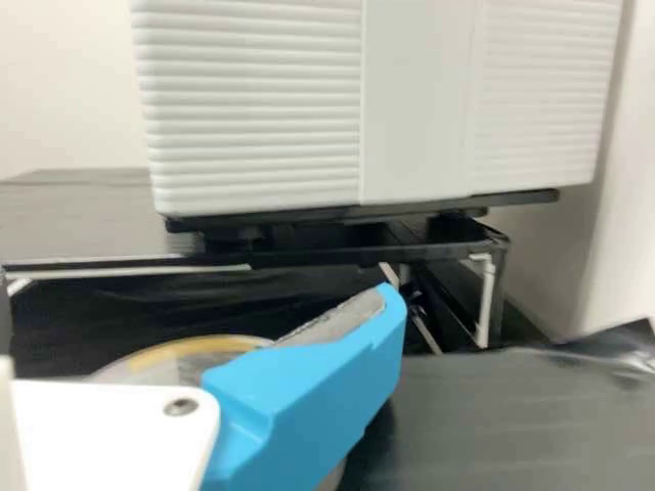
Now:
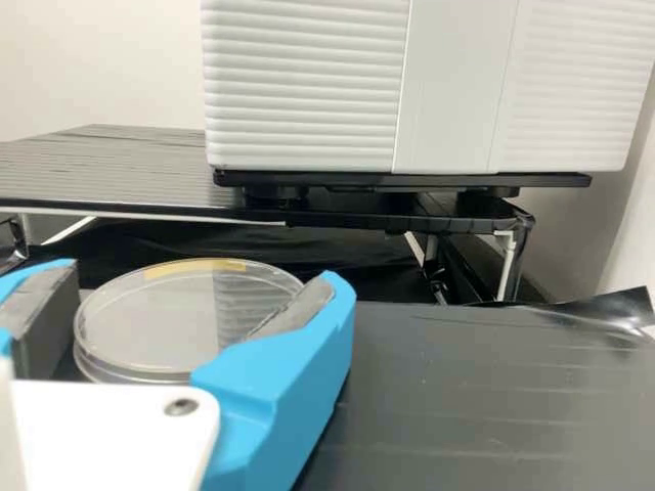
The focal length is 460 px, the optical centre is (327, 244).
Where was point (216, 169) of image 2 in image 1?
[166, 216]
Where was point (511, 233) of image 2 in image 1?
[488, 257]
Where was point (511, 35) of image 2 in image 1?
[469, 54]
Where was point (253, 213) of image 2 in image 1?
[213, 258]
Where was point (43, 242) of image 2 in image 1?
out of view
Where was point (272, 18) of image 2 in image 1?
[216, 52]
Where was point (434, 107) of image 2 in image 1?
[397, 134]
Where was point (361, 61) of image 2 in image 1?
[316, 91]
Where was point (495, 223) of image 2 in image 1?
[471, 247]
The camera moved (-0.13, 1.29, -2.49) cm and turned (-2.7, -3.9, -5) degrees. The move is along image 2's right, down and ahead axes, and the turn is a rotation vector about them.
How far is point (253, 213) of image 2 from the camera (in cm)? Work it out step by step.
Match in image 1: (213, 258)
Lens distortion: small
Without the rotation = (213, 258) rotated by (2.7, 3.9, 5) degrees = (246, 228)
Parallax in y = 228 - 213 = 15 px
Pixels from centre = 228 - 244 = -16 px
Depth = (focal length · move down - pixels from centre · move ahead) / parallax = (460 · 1.29 - (-16) · (-2.49)) / 15 = (593.4 - 39.84) / 15 = 553.56 / 15 = 36.9 cm
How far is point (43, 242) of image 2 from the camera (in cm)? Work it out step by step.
Match in image 1: out of view, so can't triangulate
Depth by eye ≈ 66.1 cm
